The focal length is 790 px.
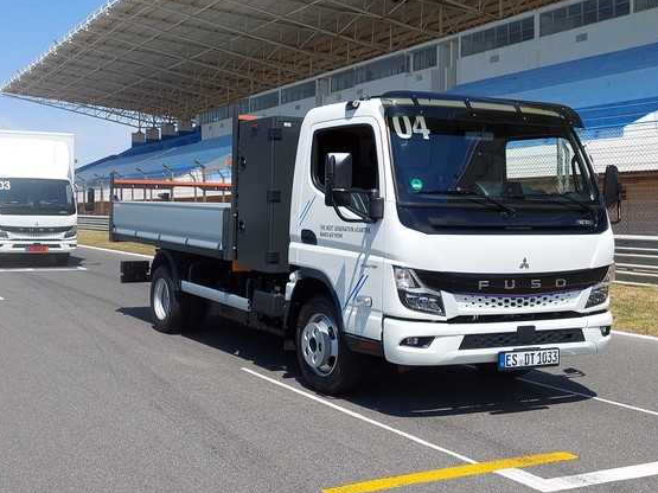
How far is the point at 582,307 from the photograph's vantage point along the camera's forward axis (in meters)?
6.22

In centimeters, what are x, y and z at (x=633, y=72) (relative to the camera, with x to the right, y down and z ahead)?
(1050, -598, 2718)

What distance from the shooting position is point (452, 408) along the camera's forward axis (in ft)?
20.7

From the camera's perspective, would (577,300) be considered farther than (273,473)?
Yes

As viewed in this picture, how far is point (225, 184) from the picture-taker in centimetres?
1109

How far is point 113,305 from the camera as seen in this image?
1270cm

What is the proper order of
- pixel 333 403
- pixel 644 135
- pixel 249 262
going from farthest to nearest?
pixel 644 135 > pixel 249 262 > pixel 333 403

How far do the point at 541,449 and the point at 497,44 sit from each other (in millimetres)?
31410

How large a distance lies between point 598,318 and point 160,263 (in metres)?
5.89

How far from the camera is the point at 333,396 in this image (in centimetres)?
662

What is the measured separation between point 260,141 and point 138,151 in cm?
6529

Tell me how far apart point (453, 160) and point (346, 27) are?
123ft

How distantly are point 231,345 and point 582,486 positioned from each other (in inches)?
211

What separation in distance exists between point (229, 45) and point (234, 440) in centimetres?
4423

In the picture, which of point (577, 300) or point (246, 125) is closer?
point (577, 300)

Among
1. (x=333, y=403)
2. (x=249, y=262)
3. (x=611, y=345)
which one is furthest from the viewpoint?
(x=611, y=345)

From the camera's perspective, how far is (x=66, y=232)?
20549 mm

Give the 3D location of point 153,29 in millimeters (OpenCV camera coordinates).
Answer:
(-9713, -12046, 43968)

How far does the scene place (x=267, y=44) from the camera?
1841 inches

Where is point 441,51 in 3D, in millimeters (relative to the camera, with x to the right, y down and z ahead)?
(5339, -9247, 37496)

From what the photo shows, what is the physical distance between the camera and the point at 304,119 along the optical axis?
734cm

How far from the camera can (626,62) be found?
91.2ft

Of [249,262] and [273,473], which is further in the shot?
[249,262]
